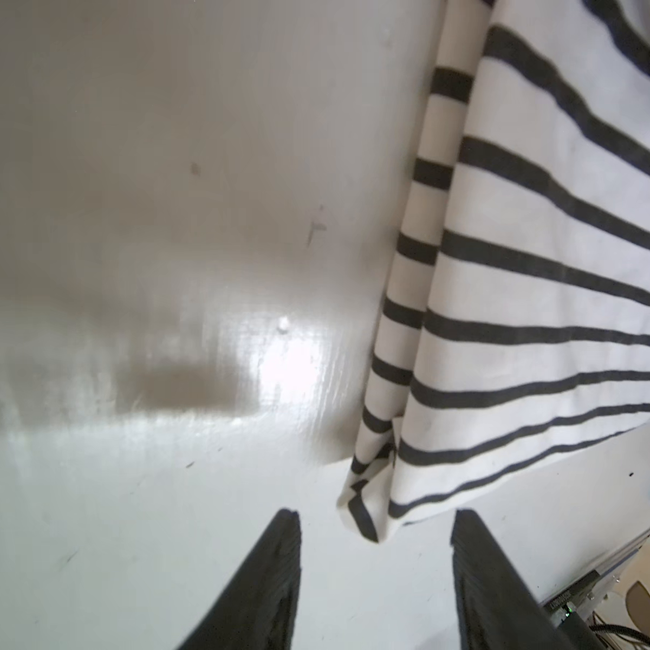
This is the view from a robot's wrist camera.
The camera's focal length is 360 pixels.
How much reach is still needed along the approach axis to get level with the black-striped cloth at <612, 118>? 45 millimeters
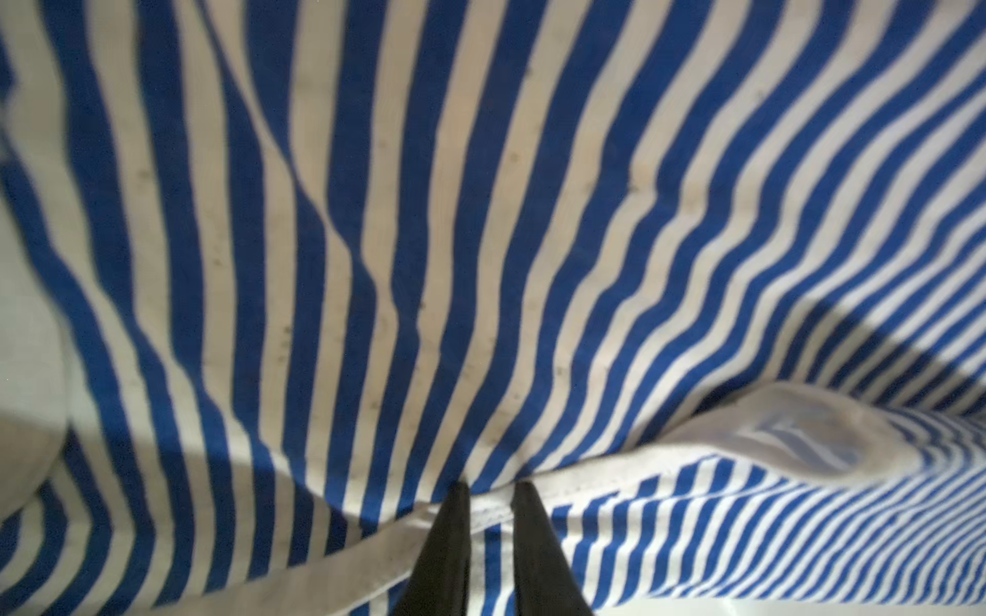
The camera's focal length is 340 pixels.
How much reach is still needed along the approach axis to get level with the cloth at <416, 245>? 8 millimeters
